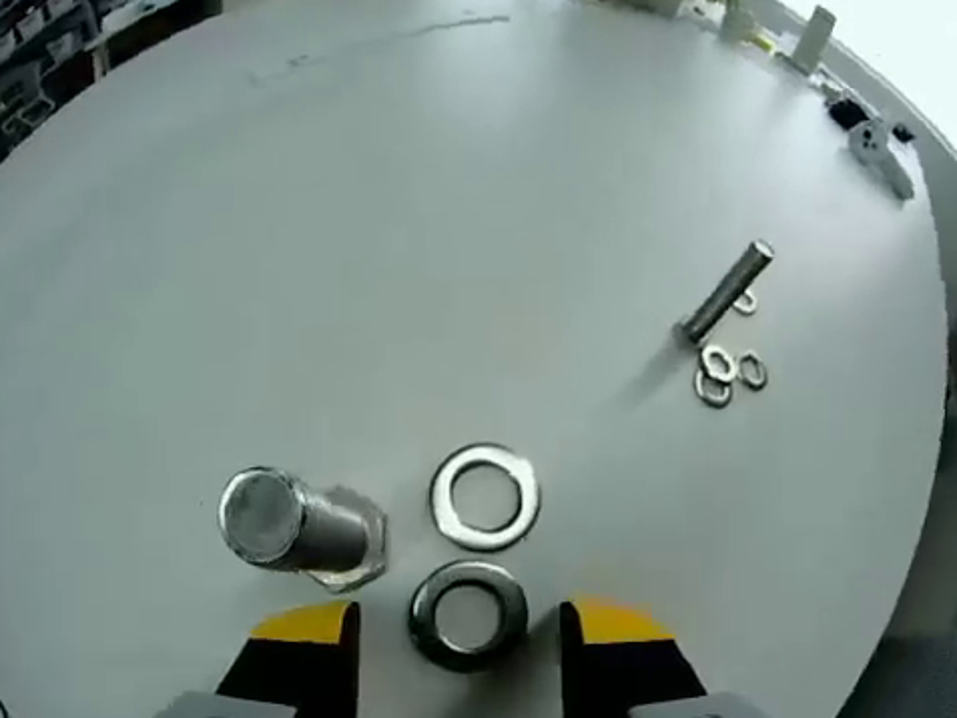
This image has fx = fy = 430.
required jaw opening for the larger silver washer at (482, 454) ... 36 millimeters.
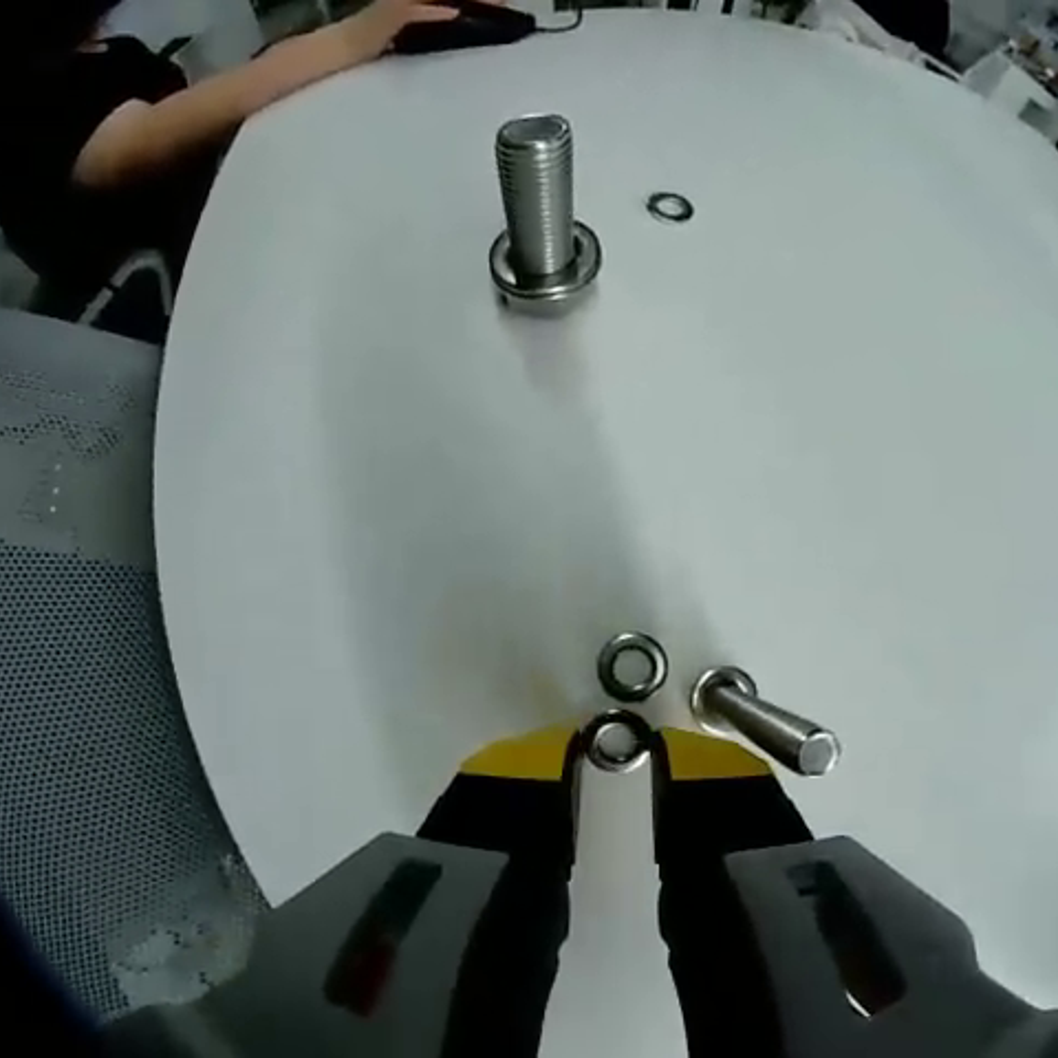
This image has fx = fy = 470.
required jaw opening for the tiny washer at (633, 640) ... 19 millimeters.
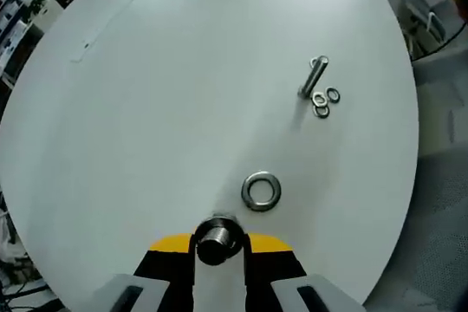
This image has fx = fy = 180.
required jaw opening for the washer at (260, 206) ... 36 millimeters.
